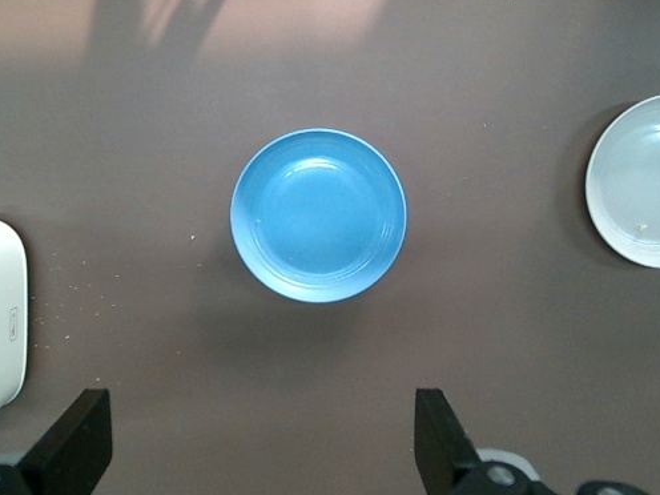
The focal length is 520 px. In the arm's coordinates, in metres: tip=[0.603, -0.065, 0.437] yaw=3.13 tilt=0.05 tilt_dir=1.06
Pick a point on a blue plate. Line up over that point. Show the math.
Blue plate: at (317, 206)
Going straight down, the gripper lands at: (297, 205)
Error right in the image ~ 0.023 m
Error up in the image ~ -0.002 m
Image right, in the arm's axes = (cos(yaw), sin(yaw)) = (cos(3.13), sin(3.13)) = (-1.000, 0.012)
Image up, in the arm's axes = (-sin(yaw), cos(yaw)) = (-0.012, -1.000)
Move = error right * image right + error up * image up = 0.023 * (-1.000, 0.012) + (-0.002) * (-0.012, -1.000) = (-0.023, 0.002) m
New position = tip + move = (0.603, -0.065) + (-0.023, 0.002) = (0.580, -0.063) m
Length of the move = sqrt((-0.023)**2 + 0.002**2) = 0.023 m
Lined up to begin with (within 0.02 m)? 0.023 >= 0.02, so no
